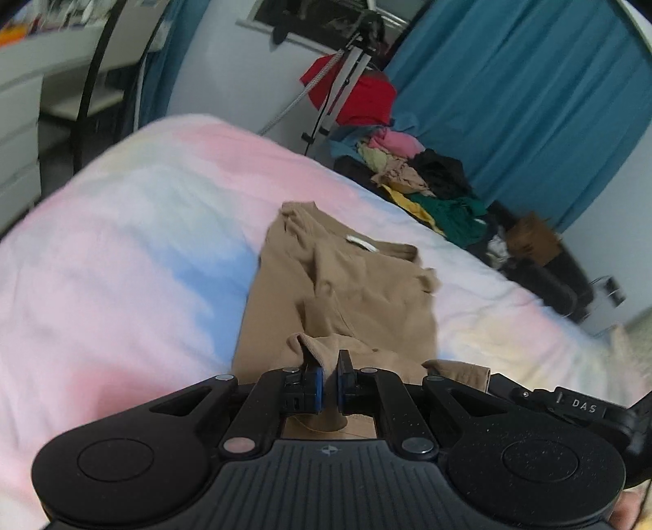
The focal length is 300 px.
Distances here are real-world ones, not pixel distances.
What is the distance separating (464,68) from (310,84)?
805mm

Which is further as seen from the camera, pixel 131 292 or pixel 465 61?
pixel 465 61

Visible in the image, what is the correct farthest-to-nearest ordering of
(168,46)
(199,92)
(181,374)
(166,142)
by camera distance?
(199,92), (168,46), (166,142), (181,374)

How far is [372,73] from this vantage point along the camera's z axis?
100.7 cm

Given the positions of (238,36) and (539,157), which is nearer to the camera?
(238,36)

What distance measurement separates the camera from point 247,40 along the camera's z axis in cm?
115.2

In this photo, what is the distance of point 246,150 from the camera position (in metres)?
0.505

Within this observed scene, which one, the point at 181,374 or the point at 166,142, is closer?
the point at 181,374

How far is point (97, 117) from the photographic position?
0.830m

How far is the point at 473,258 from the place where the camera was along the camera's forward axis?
0.727 meters

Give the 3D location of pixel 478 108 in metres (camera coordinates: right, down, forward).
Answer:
(0.779, -0.918, 1.274)

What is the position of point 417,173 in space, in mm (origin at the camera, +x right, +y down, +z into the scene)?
(380, -484, 1244)

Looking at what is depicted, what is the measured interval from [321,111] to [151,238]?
849 millimetres

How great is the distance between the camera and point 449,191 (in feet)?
4.143

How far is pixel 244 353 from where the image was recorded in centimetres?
26.8

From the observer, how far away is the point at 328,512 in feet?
0.139

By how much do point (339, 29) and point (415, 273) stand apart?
1.447m

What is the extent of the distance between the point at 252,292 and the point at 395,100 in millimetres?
1367

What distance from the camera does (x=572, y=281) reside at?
4.506ft

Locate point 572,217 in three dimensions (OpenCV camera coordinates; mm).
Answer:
(1665, -454, 1573)

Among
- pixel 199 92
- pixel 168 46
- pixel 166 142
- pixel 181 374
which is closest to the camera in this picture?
pixel 181 374

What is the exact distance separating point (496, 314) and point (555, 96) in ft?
4.913

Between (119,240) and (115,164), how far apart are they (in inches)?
6.79
